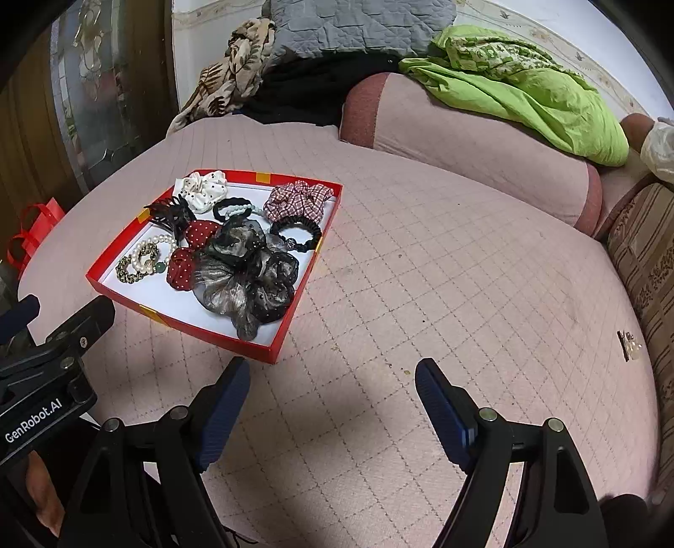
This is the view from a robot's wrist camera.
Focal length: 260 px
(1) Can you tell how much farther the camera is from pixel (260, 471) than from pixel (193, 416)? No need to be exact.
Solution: 85 mm.
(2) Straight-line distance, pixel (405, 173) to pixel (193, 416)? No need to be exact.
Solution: 520 mm.
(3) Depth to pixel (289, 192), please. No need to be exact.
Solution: 319 mm.
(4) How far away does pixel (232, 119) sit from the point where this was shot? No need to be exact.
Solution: 618 mm.
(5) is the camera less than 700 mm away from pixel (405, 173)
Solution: Yes.
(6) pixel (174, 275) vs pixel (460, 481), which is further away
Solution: Pixel (174, 275).
